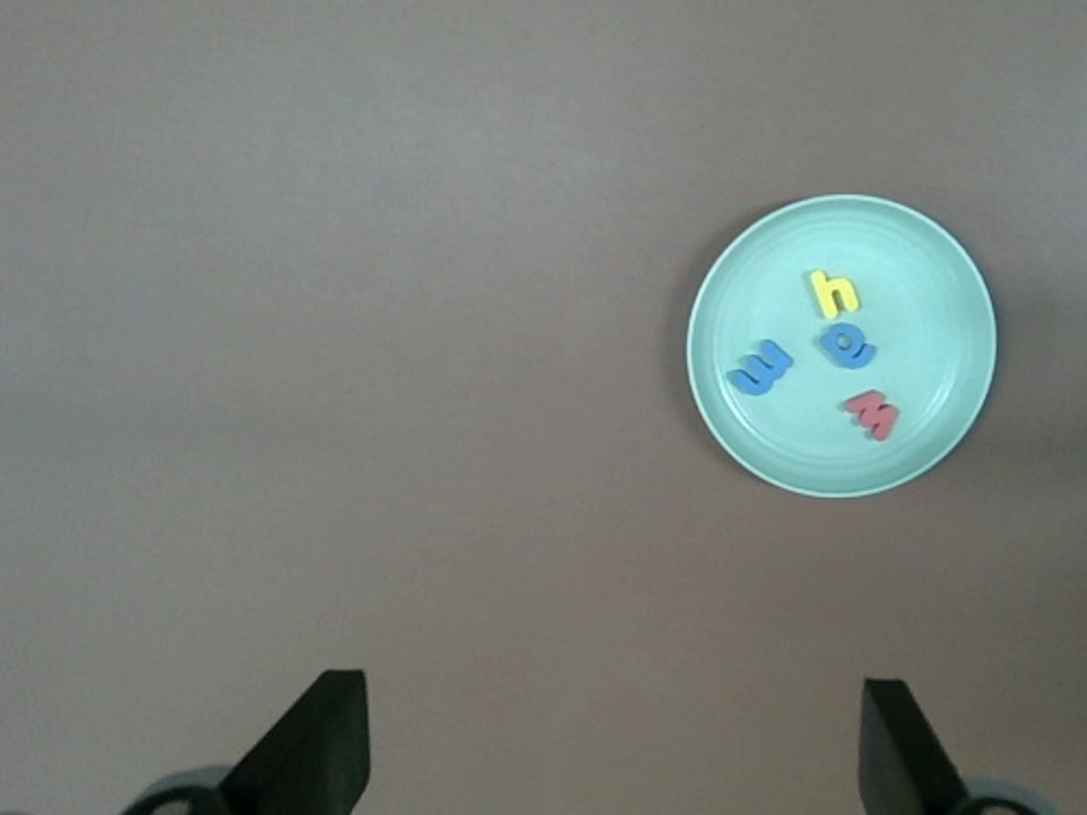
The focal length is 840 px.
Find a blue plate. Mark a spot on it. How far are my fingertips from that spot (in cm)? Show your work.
Where the fingertips would meet: at (617, 719), depth ≈ 16.4 cm
Blue plate: at (843, 318), depth ≈ 56.0 cm
Ahead = object depth − fingertip depth = 56.0 − 16.4 = 39.6 cm
Right of the fingertips ≈ 12.6 cm
Down from the fingertips ≈ -11.8 cm
Distance = √(ahead² + right² + down²) = √(39.6² + 12.6² + (-11.8)²) = 43.2 cm
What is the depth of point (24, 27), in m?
0.560
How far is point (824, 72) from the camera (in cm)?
53.5
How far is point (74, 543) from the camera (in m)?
0.641
